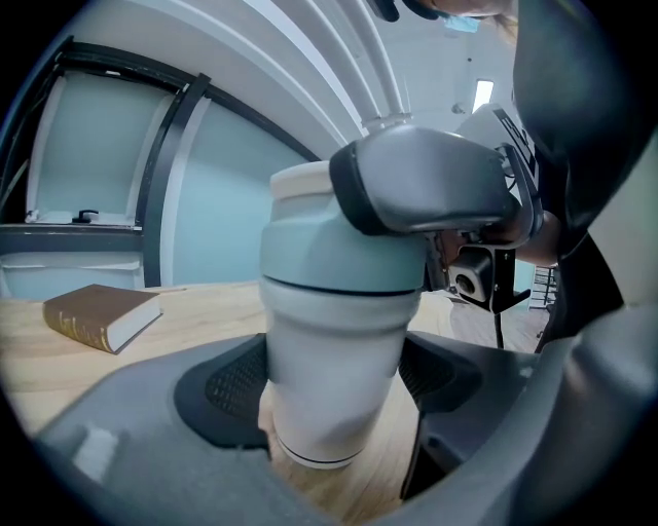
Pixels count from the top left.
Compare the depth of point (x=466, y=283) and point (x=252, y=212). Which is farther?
Ranking point (x=466, y=283) and point (x=252, y=212) by depth, the farther comes out as point (x=252, y=212).
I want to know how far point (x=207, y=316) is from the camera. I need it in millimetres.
The distance between the lens and point (x=207, y=316) is 266 mm.
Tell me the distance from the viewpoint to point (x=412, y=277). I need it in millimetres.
In camera coordinates, point (x=412, y=277) has a depth of 53 mm.
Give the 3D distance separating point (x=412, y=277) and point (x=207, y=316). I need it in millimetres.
The direct distance between point (x=412, y=277) and point (x=207, y=316) works out to 380 mm.
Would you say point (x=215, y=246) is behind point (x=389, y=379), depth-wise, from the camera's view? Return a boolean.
true
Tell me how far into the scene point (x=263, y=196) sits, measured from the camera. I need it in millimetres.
Point (x=263, y=196) appears at a camera distance of 1020 mm.
